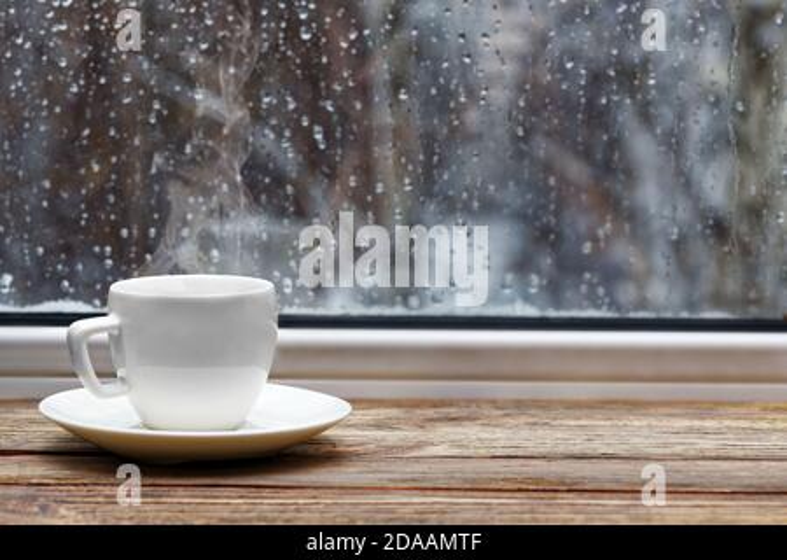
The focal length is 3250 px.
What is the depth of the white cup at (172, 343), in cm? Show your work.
Endpoints: (66, 340), (277, 340)
True size ≈ 10.0 cm
Size in the image = 277 - 66 = 211 px
Depth = focal length × true size / size in the image = 3250 × 10.0 / 211 = 154.0 cm
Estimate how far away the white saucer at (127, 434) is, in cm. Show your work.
Endpoints: (41, 415), (353, 409)
True size ≈ 14.8 cm
Size in the image = √((353 - 41)² + (415 - 409)²) = 312 px
Depth = focal length × true size / size in the image = 3250 × 14.8 / 312 = 154.2 cm
